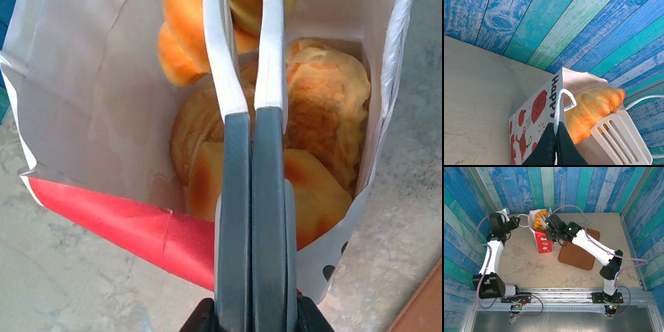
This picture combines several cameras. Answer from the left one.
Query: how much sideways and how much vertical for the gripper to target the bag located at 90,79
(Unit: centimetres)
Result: left: 8.9cm and up: 4.1cm
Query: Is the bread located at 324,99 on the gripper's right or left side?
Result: right
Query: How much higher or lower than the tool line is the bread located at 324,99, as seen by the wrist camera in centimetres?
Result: up: 1.9cm
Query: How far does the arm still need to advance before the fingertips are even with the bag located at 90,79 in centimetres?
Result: 12.3cm
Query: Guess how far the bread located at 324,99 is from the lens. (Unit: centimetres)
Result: 24.4cm
